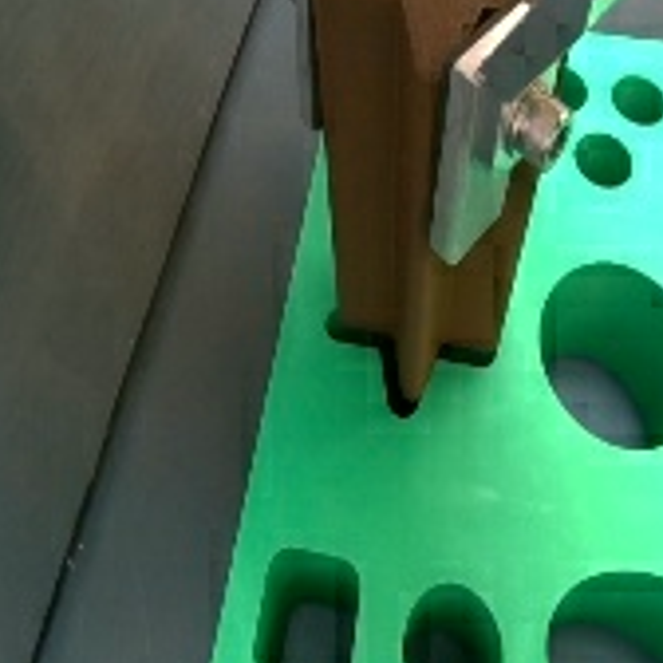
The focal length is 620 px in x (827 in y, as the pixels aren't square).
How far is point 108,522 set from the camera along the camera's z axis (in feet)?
0.77

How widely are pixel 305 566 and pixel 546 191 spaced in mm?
132

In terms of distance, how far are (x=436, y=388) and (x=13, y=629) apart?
0.15 metres

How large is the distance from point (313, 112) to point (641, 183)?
0.14 meters

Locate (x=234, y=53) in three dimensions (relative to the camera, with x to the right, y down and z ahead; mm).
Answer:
(-52, -113, 330)

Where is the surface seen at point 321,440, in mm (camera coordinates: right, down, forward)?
(-3, 25, 191)

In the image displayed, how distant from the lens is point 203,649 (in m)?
0.21

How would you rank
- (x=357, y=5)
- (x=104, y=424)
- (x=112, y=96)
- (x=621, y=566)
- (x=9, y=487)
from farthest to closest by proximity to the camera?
(x=112, y=96) → (x=104, y=424) → (x=9, y=487) → (x=621, y=566) → (x=357, y=5)

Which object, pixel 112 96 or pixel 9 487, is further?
pixel 112 96

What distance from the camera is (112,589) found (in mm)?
224

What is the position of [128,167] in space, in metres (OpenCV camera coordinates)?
(-0.088, -0.054, 0.269)

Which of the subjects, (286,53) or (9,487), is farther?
(286,53)

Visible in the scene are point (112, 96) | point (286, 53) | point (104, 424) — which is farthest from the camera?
point (286, 53)

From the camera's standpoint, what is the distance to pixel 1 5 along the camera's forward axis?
23.7 centimetres

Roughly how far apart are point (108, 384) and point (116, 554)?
0.05 meters

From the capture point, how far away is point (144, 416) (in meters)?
0.25

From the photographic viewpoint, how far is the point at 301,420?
0.19m

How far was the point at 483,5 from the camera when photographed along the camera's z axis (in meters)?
0.12

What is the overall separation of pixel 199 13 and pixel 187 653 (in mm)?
228

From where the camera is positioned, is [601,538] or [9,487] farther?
[9,487]

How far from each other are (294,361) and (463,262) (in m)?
0.07

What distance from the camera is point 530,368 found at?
0.20m

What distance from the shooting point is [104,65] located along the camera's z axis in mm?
267
